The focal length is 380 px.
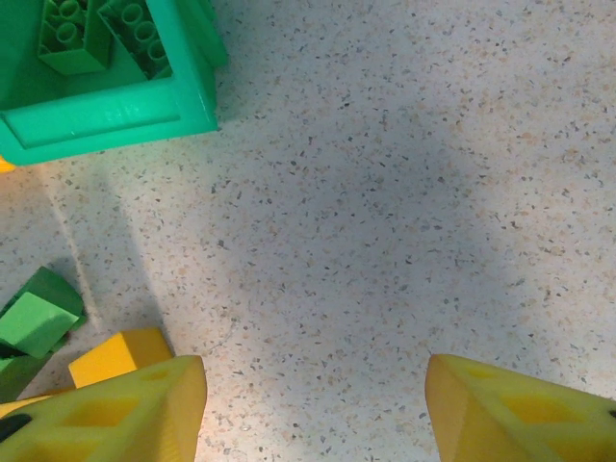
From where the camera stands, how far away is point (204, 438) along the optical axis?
0.19m

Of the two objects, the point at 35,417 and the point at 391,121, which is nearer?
the point at 35,417

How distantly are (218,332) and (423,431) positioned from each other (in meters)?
0.11

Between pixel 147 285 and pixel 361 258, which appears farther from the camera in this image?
pixel 147 285

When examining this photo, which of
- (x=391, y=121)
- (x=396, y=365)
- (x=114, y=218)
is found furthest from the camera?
(x=114, y=218)

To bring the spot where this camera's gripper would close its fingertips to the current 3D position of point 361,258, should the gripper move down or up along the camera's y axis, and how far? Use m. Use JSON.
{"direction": "up", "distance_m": 0.023}

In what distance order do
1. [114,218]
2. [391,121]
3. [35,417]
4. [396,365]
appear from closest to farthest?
[35,417] < [396,365] < [391,121] < [114,218]

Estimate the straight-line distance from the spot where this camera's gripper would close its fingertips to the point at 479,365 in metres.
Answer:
0.04

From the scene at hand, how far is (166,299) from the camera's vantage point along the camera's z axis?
207 mm

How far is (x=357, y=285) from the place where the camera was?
0.19 metres

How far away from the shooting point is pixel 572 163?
179 millimetres

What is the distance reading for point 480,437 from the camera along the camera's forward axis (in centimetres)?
6.6

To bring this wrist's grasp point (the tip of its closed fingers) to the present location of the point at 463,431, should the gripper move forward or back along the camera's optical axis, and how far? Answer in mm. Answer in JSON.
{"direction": "back", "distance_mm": 20}

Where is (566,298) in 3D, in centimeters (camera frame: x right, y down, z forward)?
(11.7, 2.9, 17.0)

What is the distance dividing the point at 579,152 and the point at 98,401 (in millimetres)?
214

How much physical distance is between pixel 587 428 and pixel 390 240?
0.441 ft

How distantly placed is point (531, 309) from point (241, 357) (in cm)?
14.2

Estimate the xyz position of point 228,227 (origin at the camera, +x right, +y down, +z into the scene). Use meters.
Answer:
(-0.044, -0.004, 0.208)

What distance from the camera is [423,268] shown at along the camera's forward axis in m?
0.18

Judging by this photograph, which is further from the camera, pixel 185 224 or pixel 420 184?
pixel 185 224

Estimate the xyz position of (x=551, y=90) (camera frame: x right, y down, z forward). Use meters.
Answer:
(0.121, -0.072, 0.187)

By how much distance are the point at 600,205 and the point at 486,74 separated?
0.09 meters

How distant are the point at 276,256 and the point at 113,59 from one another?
0.17 m

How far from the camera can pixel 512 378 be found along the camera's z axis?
0.245 feet

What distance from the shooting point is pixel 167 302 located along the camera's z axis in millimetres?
207

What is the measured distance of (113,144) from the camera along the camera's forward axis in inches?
7.77

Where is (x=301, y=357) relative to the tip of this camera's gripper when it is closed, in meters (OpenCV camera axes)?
(-0.005, 0.027, 0.095)
